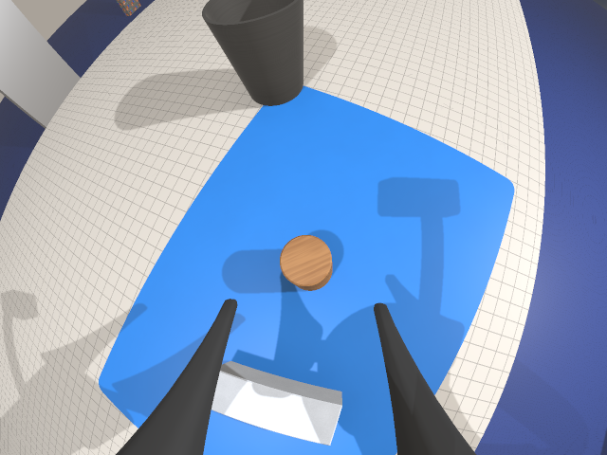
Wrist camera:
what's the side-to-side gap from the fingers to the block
Best guess: 0.7 in to the left.
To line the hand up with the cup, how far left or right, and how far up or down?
Just 1.4 in to the left and 5.3 in up.
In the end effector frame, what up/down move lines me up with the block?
I'd say 2.8 in down.
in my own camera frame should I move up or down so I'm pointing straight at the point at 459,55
Up in the wrist-cam view.
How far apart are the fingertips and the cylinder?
Approximately 1.7 in.
